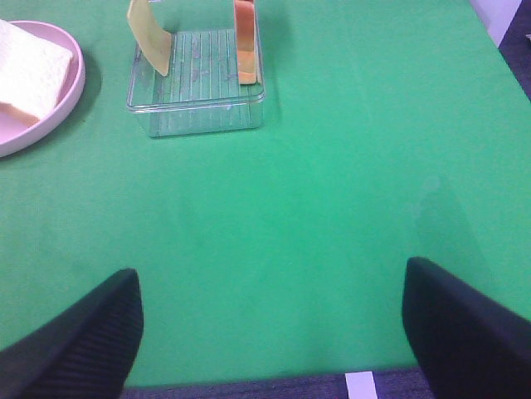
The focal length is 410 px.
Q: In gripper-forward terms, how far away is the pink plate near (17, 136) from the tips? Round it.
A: Around 30 centimetres
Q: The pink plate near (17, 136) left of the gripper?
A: Yes
